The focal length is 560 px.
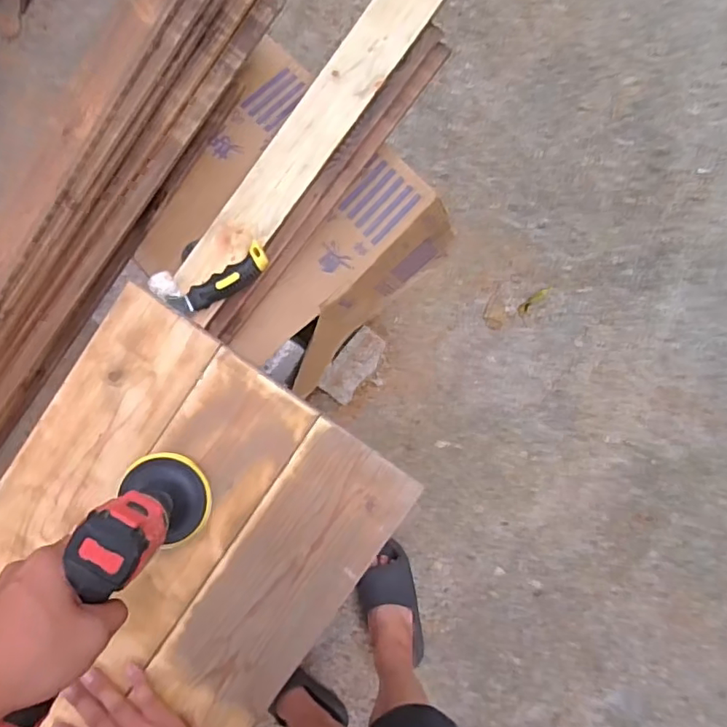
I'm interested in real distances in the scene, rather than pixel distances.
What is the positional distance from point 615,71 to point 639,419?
2.518 feet

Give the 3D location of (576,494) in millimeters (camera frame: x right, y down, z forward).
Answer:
(459, 287, 1239)

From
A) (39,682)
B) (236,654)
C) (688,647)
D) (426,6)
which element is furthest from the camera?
(688,647)

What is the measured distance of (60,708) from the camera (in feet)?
1.792

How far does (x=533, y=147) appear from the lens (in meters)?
1.299

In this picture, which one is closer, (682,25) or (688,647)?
(688,647)

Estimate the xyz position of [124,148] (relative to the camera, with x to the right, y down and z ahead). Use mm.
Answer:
(-299, -267, 692)

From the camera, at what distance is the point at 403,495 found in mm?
541

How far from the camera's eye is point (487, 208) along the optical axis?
137.4 centimetres

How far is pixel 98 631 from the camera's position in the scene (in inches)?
14.01

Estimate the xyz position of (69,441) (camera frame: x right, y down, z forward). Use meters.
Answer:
(-0.311, 0.082, 0.569)

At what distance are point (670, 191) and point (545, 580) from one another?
2.811 ft

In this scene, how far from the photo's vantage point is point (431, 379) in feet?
3.939

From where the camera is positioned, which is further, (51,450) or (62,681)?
(51,450)

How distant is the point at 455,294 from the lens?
1.287 metres

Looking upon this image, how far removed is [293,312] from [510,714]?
943 millimetres

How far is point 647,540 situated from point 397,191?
94.3cm

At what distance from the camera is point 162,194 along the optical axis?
31.63 inches

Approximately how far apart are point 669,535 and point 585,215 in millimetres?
719

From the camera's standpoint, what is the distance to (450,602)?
4.006 feet

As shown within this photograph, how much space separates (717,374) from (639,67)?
2.294 feet

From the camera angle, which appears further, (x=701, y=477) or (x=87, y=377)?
(x=701, y=477)

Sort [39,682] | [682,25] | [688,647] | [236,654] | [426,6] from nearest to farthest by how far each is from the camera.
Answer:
[39,682]
[236,654]
[426,6]
[688,647]
[682,25]
